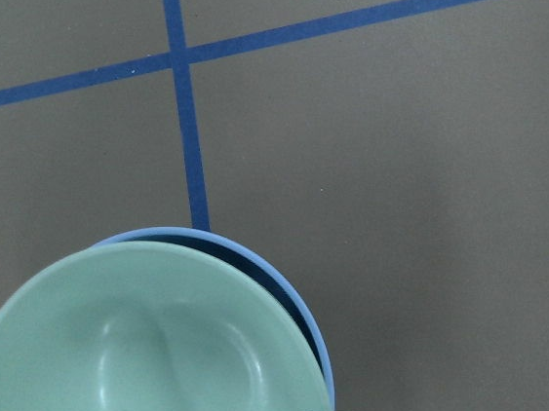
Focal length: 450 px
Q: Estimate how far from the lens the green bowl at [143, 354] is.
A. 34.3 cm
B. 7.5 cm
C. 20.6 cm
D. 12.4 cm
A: C
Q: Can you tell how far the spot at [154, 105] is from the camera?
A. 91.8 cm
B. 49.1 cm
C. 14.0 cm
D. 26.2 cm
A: D
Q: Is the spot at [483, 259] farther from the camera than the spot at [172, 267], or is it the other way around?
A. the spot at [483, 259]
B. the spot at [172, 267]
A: A
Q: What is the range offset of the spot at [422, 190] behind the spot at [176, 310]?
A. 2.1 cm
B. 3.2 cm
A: B
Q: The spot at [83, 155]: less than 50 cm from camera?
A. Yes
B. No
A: A
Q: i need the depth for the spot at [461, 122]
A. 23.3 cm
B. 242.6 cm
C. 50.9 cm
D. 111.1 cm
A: A
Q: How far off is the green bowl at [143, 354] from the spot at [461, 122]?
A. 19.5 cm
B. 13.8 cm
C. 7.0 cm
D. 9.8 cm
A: A
